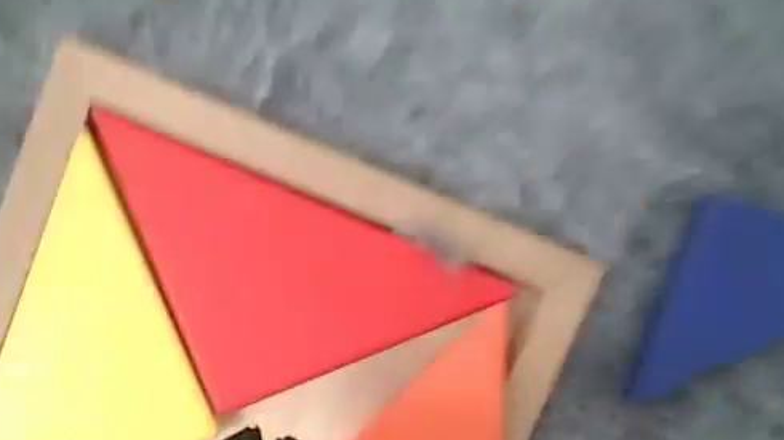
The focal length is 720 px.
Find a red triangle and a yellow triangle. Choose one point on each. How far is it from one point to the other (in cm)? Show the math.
Red triangle: pixel (261, 263), depth ≈ 15.4 cm
Yellow triangle: pixel (77, 375), depth ≈ 15.8 cm
Difference in the image plane ≈ 4.7 cm
Depth difference = 15.8 − 15.4 = 0.4 cm
Total distance = √(difference in the image plane² + depth difference²) = √(4.7² + 0.4²) = 4.7 cm
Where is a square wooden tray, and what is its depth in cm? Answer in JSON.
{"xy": [560, 296], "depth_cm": 15.2}
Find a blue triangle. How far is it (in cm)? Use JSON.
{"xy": [732, 287], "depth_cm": 15.1}
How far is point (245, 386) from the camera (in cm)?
15.7
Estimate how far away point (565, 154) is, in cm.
15.5
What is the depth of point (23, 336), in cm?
15.8
